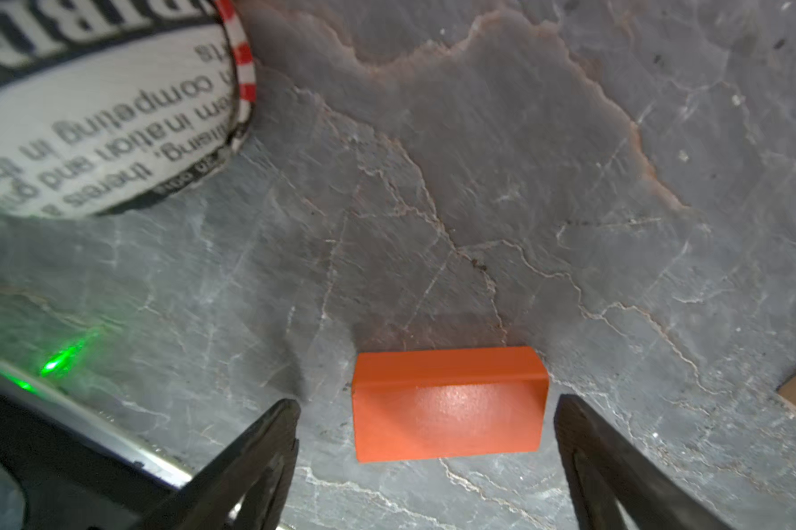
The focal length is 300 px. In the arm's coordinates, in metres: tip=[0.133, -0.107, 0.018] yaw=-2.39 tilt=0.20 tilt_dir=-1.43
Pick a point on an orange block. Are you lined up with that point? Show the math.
Orange block: at (438, 402)
Spot straight below the gripper: (427, 420)
Offset right in the image ≈ 0.003 m
Offset up in the image ≈ 0.008 m
Image right, in the arm's axes = (cos(yaw), sin(yaw)) = (cos(-2.39), sin(-2.39)) = (-0.731, -0.683)
Image up, in the arm's axes = (-sin(yaw), cos(yaw)) = (0.683, -0.731)
Move = offset right * image right + offset up * image up = 0.003 * (-0.731, -0.683) + 0.008 * (0.683, -0.731) = (0.003, -0.008) m
Target = tip + move = (0.133, -0.107) + (0.003, -0.008) = (0.136, -0.115) m
Length of the move = sqrt(0.003^2 + (-0.008)^2) = 0.009 m
Lined up (within 0.02 m)? 0.009 < 0.02, so yes
